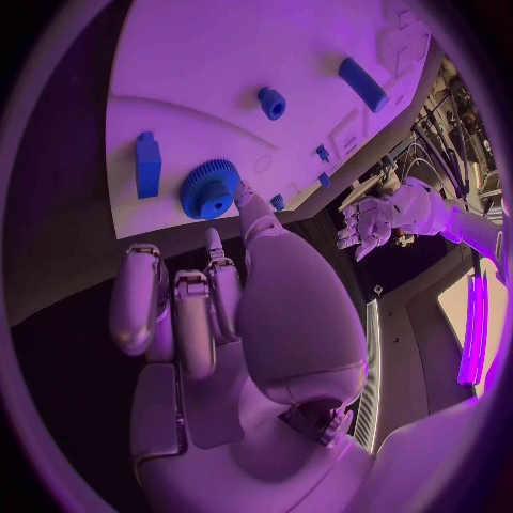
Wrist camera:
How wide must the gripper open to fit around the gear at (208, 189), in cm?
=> It's about 5.6 centimeters across.
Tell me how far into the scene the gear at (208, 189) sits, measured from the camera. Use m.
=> Close to 0.117 meters.
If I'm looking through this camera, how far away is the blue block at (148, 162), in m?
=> About 0.054 meters.
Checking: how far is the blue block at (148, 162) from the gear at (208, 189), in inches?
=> Roughly 2.5 inches in a straight line.
